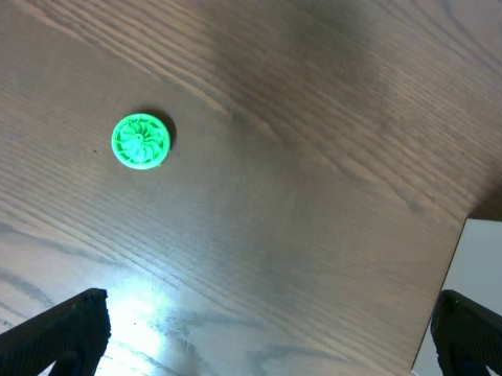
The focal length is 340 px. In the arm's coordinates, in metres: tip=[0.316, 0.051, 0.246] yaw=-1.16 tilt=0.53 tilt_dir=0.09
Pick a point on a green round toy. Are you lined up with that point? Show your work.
Green round toy: at (141, 136)
Spot straight below the gripper: (218, 231)
Gap right in the picture ≈ -0.073 m
Gap up in the picture ≈ 0.090 m
Picture right, in the arm's axes = (cos(yaw), sin(yaw)) = (cos(-1.16), sin(-1.16)) = (0.399, -0.917)
Picture up, in the arm's axes = (-sin(yaw), cos(yaw)) = (0.917, 0.399)
Move = gap right × picture right + gap up × picture up = -0.073 × (0.399, -0.917) + 0.090 × (0.917, 0.399) = (0.053, 0.103) m
New position = tip + move = (0.316, 0.051) + (0.053, 0.103) = (0.369, 0.154) m
Length of the move = √(0.053² + 0.103²) = 0.116 m
Lined up (within 0.02 m)? 0.116 ≥ 0.02, so no
